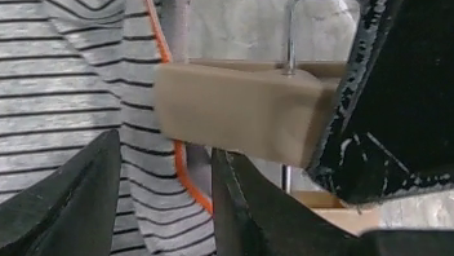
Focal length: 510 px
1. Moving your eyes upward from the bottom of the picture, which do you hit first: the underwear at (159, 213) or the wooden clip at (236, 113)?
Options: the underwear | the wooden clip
the underwear
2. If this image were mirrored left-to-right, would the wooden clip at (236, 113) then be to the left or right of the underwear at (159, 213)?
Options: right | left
left
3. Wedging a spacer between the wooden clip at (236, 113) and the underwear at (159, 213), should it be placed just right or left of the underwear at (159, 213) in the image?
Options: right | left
right
